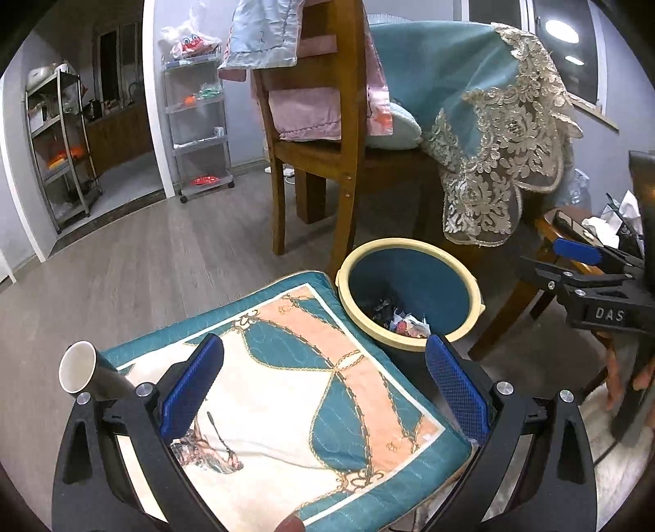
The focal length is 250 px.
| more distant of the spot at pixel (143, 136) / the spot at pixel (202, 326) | The spot at pixel (143, 136) |
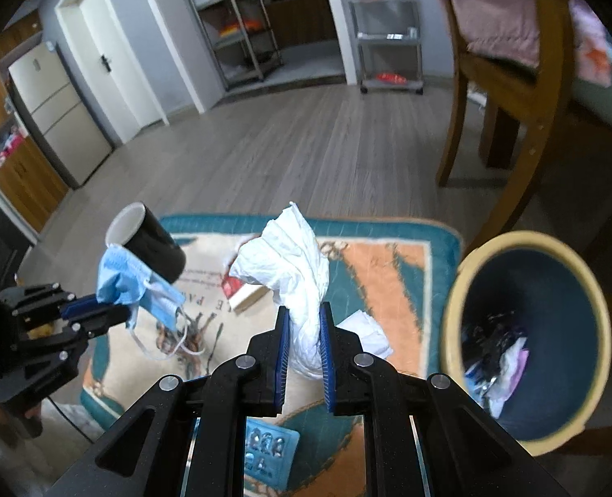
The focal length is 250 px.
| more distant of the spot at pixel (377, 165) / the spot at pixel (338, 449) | The spot at pixel (377, 165) |
